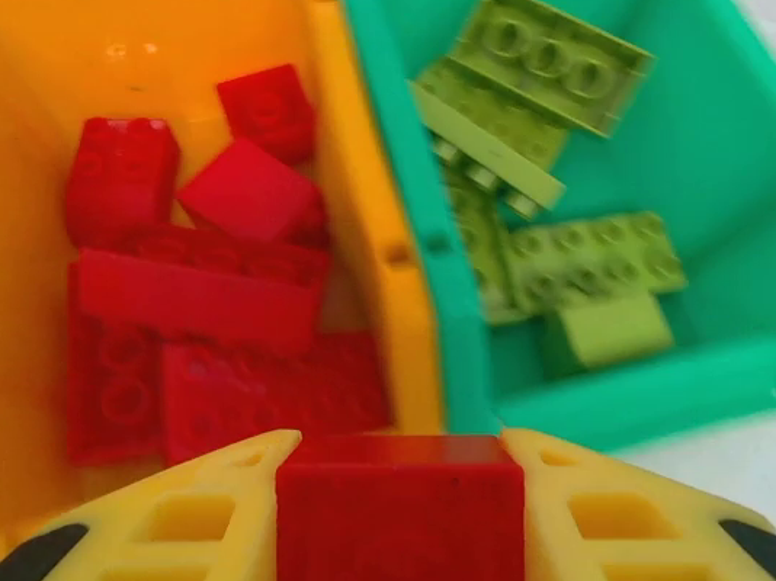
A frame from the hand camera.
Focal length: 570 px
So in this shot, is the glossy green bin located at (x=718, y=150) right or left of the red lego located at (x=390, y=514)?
right
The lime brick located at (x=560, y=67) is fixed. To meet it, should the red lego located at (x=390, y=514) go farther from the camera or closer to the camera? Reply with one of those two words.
farther
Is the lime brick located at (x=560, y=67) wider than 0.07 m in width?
No
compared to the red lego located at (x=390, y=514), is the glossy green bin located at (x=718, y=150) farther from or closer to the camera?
farther
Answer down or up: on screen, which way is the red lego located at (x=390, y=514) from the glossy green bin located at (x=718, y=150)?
down
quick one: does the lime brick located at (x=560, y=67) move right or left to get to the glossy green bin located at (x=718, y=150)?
right
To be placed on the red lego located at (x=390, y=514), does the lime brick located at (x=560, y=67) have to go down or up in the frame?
down
